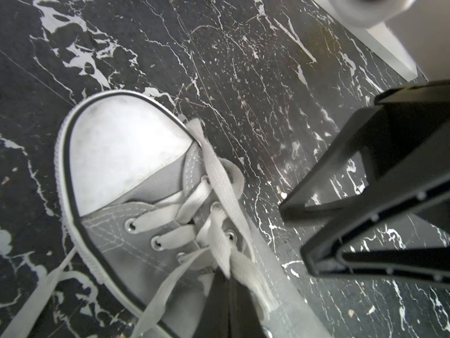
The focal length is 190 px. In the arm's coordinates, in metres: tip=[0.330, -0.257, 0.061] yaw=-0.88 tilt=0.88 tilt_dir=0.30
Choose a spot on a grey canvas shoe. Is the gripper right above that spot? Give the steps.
Grey canvas shoe: at (117, 154)
Where the gripper would land: (201, 262)
Offset right in the image ≈ -0.061 m
Offset up in the image ≈ 0.055 m
Image right, in the arm's axes = (cos(yaw), sin(yaw)) = (cos(-0.88), sin(-0.88)) = (0.637, -0.771)
Image up, in the arm's axes = (-sin(yaw), cos(yaw)) = (0.771, 0.637)
Move = offset right · image right + offset up · image up = -0.061 · (0.637, -0.771) + 0.055 · (0.771, 0.637) = (0.004, 0.082) m
Goal = tip + move = (0.330, -0.257) + (0.004, 0.082) = (0.334, -0.175) m
Length of the move = √(0.004² + 0.082²) = 0.082 m
Lined up (within 0.02 m)? 0.082 ≥ 0.02, so no
